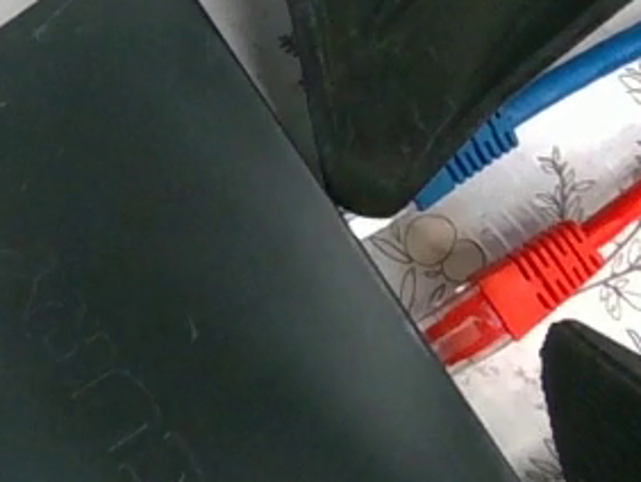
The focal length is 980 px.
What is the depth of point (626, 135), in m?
0.19
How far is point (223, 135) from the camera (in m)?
0.16
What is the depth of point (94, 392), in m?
0.17
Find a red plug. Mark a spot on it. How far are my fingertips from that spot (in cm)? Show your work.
Where the fingertips would meet: pixel (256, 331), depth: about 14.9 cm
Red plug: pixel (530, 283), depth: about 17.8 cm
Forward = object depth - fingertip depth = 17.8 - 14.9 = 2.9 cm
Right of the fingertips: about 4.9 cm
Down from the fingertips: about -0.5 cm
Straight-line distance = sqrt(forward^2 + right^2 + down^2) = sqrt(2.9^2 + 4.9^2 + (-0.5)^2) = 5.7 cm
